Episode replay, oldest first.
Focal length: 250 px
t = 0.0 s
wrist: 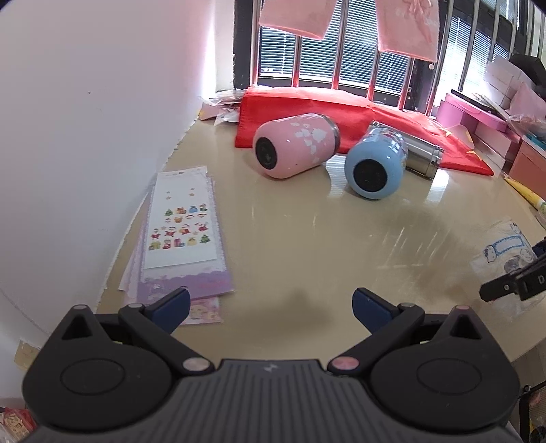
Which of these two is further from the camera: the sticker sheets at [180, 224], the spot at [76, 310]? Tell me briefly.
Probably the sticker sheets at [180, 224].
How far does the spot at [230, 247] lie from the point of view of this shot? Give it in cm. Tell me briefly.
Maybe 25.8cm.
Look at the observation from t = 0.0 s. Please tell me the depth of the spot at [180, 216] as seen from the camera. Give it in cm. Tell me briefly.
Its depth is about 28.3cm.
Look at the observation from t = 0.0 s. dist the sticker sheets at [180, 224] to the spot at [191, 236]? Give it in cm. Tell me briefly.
roughly 2.5cm
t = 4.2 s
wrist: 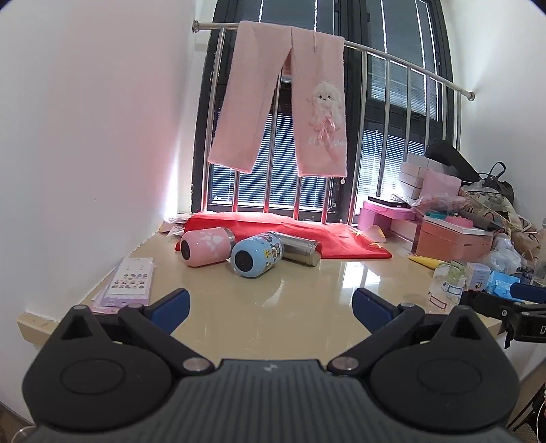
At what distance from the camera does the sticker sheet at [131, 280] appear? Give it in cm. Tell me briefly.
44.4cm or so.
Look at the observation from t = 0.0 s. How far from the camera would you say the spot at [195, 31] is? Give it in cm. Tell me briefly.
I'd say 43.6cm.
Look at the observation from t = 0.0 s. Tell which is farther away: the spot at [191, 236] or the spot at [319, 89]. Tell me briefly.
The spot at [319, 89] lies farther out.
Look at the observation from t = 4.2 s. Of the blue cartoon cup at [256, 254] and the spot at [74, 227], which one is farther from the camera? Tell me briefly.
the blue cartoon cup at [256, 254]
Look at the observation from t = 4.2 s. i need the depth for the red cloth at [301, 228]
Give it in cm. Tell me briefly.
Estimated at 87.1cm.
